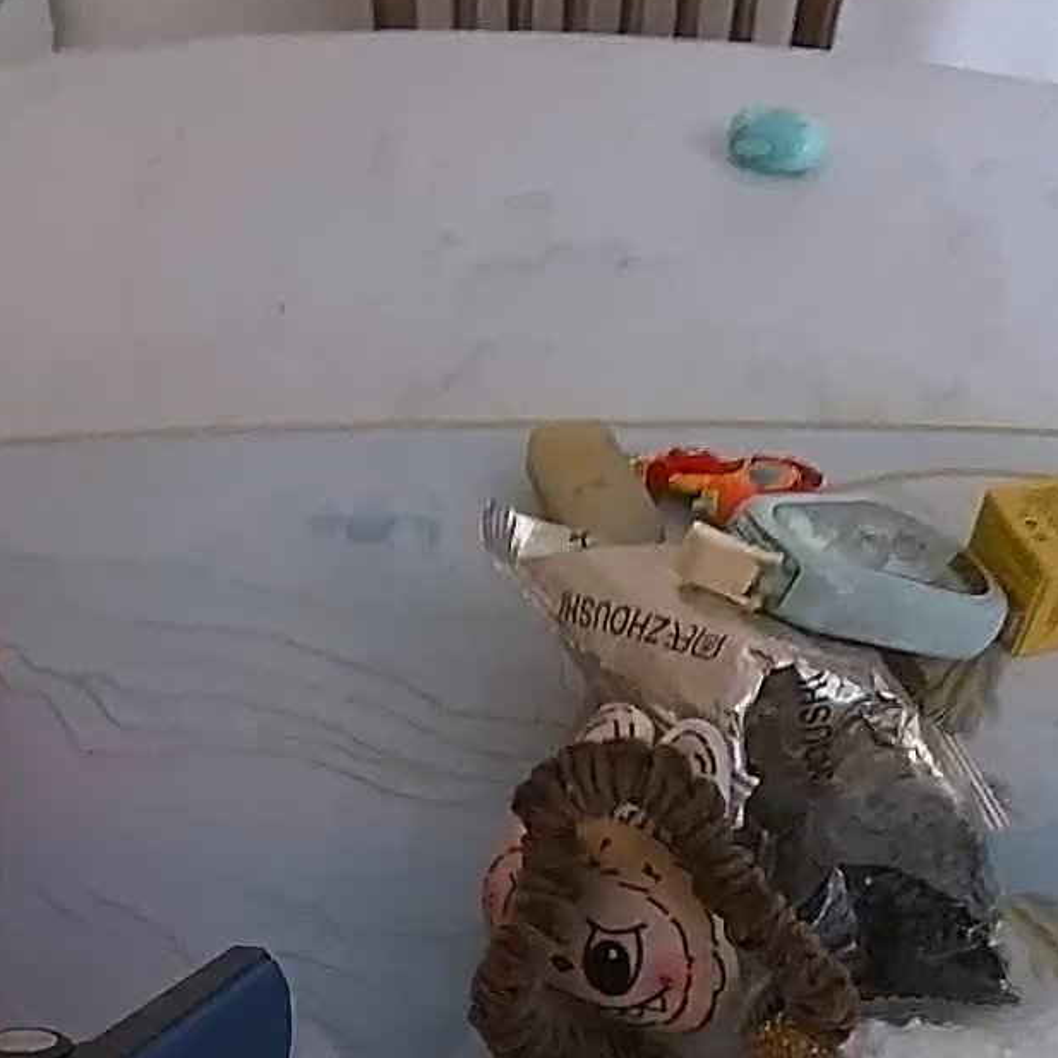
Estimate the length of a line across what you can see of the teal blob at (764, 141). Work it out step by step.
True size ≈ 4.1 cm
Opposite edges: (723, 136), (827, 149)
Apparent size = sqrt((827 - 723)^2 + (149 - 136)^2) = 105 px
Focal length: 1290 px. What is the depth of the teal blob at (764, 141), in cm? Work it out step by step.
Depth = focal length * true size / apparent size = 1290 * 4.1 / 105 = 50.4 cm
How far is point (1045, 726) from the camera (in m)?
0.303
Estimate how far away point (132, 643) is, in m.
0.288
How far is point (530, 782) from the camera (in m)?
0.212
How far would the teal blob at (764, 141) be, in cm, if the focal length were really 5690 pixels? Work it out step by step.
Depth = focal length * true size / apparent size = 5690 * 4.1 / 105 = 222.2 cm
